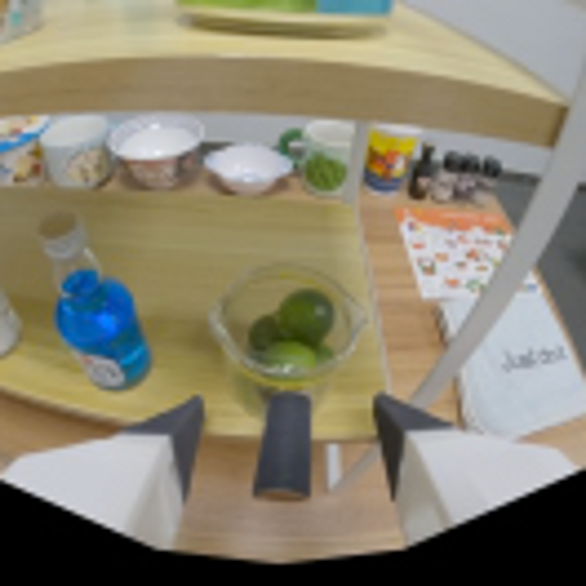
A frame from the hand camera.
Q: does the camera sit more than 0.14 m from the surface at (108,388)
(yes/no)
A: yes
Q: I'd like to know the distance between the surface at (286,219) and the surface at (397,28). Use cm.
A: 21.0 cm
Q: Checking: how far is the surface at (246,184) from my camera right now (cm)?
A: 53.4 cm
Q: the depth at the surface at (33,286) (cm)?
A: 22.3 cm
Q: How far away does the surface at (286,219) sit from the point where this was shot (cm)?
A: 29.4 cm
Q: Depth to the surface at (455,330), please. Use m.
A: 0.407 m
